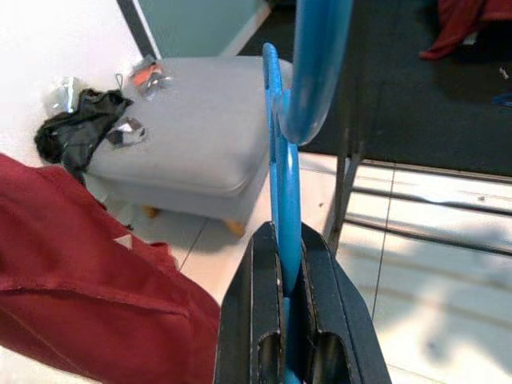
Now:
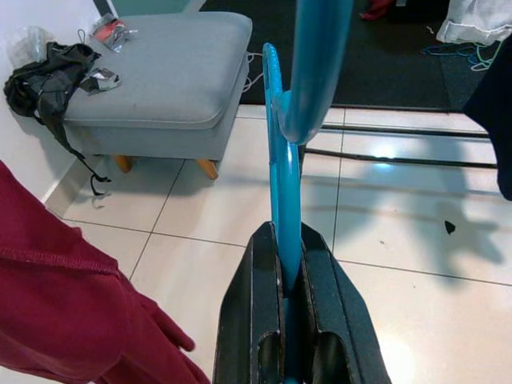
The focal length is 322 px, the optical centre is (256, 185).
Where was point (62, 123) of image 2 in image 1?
[84, 176]
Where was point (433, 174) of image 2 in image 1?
[501, 260]
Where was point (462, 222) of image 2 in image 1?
out of view
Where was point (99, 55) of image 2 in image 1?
[131, 102]
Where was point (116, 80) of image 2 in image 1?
[142, 134]
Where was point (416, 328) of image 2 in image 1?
out of view
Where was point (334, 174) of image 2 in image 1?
[377, 247]
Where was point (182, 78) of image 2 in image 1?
[211, 136]
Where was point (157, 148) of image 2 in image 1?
[179, 205]
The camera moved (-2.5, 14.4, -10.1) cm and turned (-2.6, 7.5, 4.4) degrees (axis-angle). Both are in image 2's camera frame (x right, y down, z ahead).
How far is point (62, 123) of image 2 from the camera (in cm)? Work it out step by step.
Same point in image 1: (84, 176)
Lens distortion: small
With the camera's turn undone = (84, 176) rotated by (2.6, -7.5, -4.4) degrees = (24, 176)
Parallax in y = 176 - 123 = 53 px
Pixels from centre = 176 - 185 = -9 px
Depth = (focal length × move down - pixels from centre × move ahead) / parallax = (322 × 14.4 - (-9) × (-10.1)) / 53 = (4636.8 - 90.9) / 53 = 4545.9 / 53 = 85.8 cm
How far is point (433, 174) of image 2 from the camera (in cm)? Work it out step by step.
Same point in image 1: (501, 260)
Lens distortion: small
With the camera's turn undone = (501, 260) rotated by (2.6, -7.5, -4.4) degrees = (443, 223)
Parallax in y = 223 - 174 = 49 px
Pixels from centre = 223 - 185 = 38 px
Depth = (focal length × move down - pixels from centre × move ahead) / parallax = (322 × 14.4 - 38 × (-10.1)) / 49 = (4636.8 - (-383.8)) / 49 = 5020.6 / 49 = 102.5 cm
